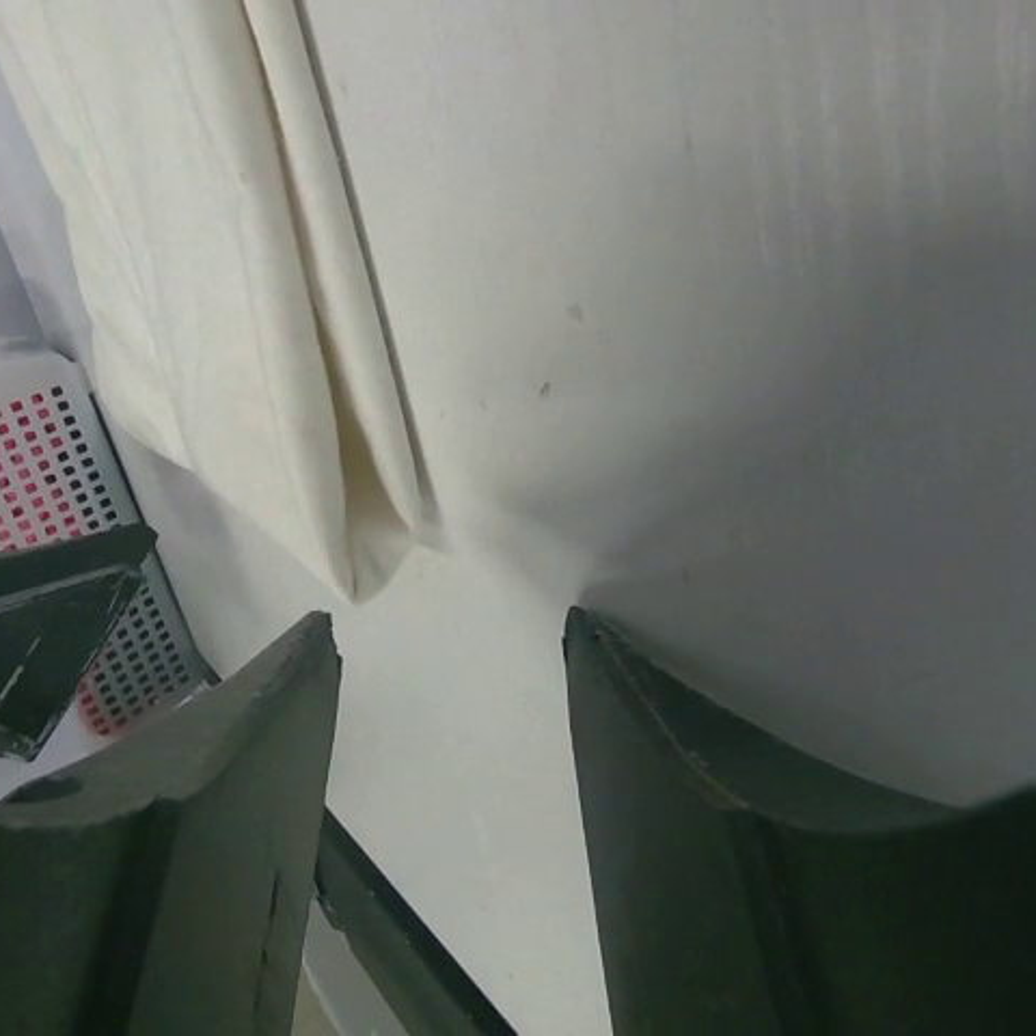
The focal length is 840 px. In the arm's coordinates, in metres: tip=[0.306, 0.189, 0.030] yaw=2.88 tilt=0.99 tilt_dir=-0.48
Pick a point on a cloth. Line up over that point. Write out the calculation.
Cloth: pixel (171, 113)
Going straight down, the gripper lands at: (539, 585)
Gap right in the image ~ -0.117 m
Gap up in the image ~ 0.061 m
Image right, in the arm's axes = (cos(yaw), sin(yaw)) = (cos(2.88), sin(2.88)) = (-0.966, 0.259)
Image up, in the arm's axes = (-sin(yaw), cos(yaw)) = (-0.259, -0.966)
Move = gap right * image right + gap up * image up = -0.117 * (-0.966, 0.259) + 0.061 * (-0.259, -0.966) = (0.097, -0.089) m
Goal = tip + move = (0.306, 0.189) + (0.097, -0.089) = (0.403, 0.100) m
Length of the move = sqrt(0.097**2 + (-0.089)**2) = 0.132 m
Lined up before moving (within 0.02 m)? 0.132 >= 0.02, so no
